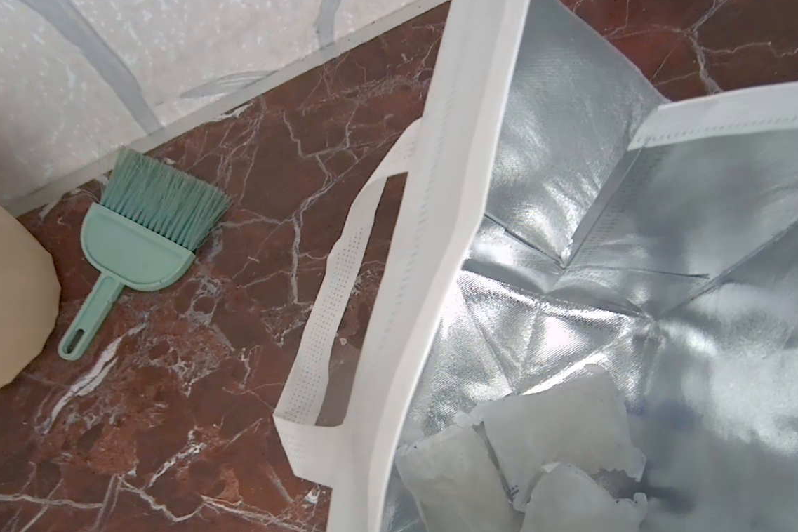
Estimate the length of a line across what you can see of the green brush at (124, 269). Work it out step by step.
Physical size ≈ 19.0 cm
Edge pixels: (75, 359), (179, 170)
Apparent size = √((179 − 75)² + (359 − 170)²) = 216 px
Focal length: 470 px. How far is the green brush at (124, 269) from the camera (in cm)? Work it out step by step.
Depth = focal length × physical size / apparent size = 470 × 19.0 / 216 = 41.3 cm
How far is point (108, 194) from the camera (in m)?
0.46
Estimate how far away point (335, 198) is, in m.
0.44
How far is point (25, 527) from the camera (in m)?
0.40
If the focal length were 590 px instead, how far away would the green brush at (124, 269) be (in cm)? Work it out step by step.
Depth = focal length × physical size / apparent size = 590 × 19.0 / 216 = 51.9 cm
